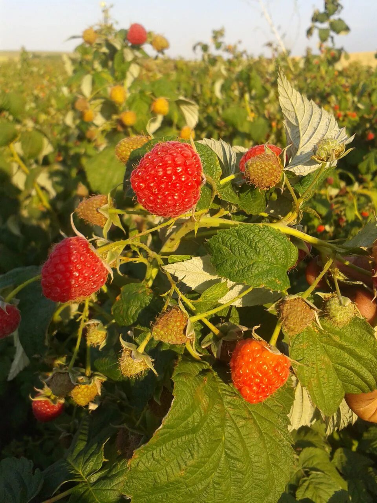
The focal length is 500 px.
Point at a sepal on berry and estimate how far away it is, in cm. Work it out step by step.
Pixel: (134, 360)
Opposite edges: (119, 337), (156, 375)
Apparent size = √((156 - 119)² + (375 - 337)²) = 53 px
Real size ≈ 1.5 cm
Distance = focal length × real size / apparent size = 500 × 1.5 / 53 = 14.2 cm
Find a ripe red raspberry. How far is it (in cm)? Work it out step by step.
Pixel: (168, 179)
Opposite edges: (152, 213), (184, 143)
Apparent size = √((184 - 152)² + (213 - 143)²) = 77 px
Real size ≈ 2.1 cm
Distance = focal length × real size / apparent size = 500 × 2.1 / 77 = 13.6 cm
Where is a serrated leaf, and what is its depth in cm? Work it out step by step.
Pixel: (209, 277)
Opposite edges: (165, 266), (273, 301)
Apparent size = √((273 - 165)² + (301 - 266)²) = 114 px
Real size ≈ 3.5 cm
Distance = focal length × real size / apparent size = 500 × 3.5 / 114 = 15.4 cm
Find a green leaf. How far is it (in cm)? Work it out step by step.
Pixel: (305, 127)
Opposite edges: (280, 73), (319, 166)
Apparent size = √((319 - 280)² + (166 - 73)²) = 101 px
Real size ≈ 3.3 cm
Distance = focal length × real size / apparent size = 500 × 3.3 / 101 = 16.3 cm
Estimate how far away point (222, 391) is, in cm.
14.9
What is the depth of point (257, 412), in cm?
15.0
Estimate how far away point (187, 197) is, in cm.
13.8
